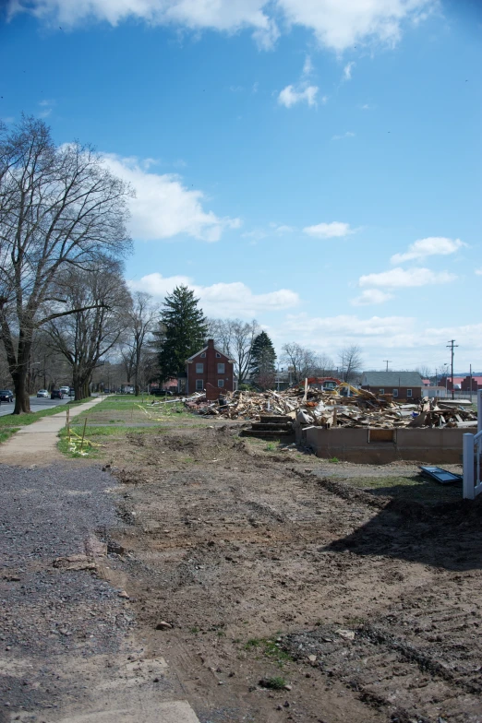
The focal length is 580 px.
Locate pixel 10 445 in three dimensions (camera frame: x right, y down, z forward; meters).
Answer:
(-7.22, 2.65, 18.30)

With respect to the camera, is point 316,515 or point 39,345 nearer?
point 316,515

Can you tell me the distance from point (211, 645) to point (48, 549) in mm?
3262

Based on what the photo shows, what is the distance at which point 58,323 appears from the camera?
2041 inches

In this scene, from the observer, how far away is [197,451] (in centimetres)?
1880

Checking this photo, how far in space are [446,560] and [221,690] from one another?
3.76 m

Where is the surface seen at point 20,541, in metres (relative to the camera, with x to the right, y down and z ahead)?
(-2.80, 2.30, 7.43)

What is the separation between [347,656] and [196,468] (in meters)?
11.1

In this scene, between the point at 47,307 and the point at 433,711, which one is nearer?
the point at 433,711

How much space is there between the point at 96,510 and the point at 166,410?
34.7 m

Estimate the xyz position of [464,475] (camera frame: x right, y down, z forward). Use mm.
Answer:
(3877, 1974, 10109)

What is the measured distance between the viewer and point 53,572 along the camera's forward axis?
625 centimetres

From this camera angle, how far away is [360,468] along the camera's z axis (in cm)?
1576

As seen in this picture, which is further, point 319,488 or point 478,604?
point 319,488

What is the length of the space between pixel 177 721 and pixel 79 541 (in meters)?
4.30

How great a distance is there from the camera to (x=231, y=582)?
611cm

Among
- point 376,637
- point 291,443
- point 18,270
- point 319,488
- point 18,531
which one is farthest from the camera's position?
point 18,270

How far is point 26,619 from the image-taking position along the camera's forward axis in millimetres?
5027

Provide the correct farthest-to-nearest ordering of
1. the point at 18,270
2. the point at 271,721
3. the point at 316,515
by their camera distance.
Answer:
the point at 18,270 > the point at 316,515 > the point at 271,721

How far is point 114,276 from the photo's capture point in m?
36.5

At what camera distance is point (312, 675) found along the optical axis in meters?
4.07

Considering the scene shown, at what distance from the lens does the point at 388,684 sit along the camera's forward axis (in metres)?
3.88

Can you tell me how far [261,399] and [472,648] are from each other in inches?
1424
